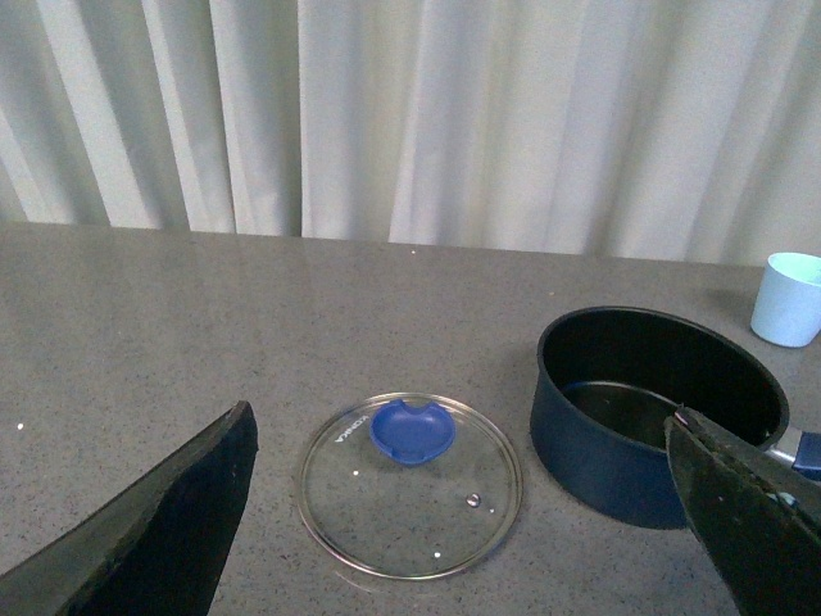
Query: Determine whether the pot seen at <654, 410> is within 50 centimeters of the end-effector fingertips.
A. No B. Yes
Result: B
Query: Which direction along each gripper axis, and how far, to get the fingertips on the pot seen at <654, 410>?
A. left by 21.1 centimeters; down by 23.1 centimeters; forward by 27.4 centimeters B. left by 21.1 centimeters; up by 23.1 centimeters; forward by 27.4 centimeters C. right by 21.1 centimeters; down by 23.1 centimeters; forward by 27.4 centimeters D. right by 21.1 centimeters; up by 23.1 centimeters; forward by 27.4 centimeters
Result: C
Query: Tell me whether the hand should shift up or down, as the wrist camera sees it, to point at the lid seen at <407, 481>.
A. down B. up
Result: A
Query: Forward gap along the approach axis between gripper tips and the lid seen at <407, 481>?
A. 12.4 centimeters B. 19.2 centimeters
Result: B
